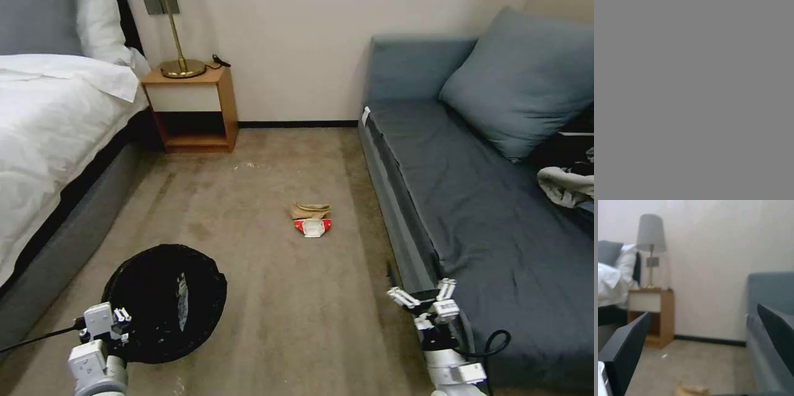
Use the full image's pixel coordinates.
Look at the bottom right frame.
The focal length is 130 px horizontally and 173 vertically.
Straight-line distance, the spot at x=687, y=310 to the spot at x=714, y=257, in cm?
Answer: 56 centimetres.
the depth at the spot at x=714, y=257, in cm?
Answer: 150 centimetres.
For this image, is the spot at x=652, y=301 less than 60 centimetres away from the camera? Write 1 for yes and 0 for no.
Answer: 0
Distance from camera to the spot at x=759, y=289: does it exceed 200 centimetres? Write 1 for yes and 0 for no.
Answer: 0
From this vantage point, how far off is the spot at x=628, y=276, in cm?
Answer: 154 centimetres.
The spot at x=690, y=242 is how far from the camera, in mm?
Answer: 1567 millimetres.
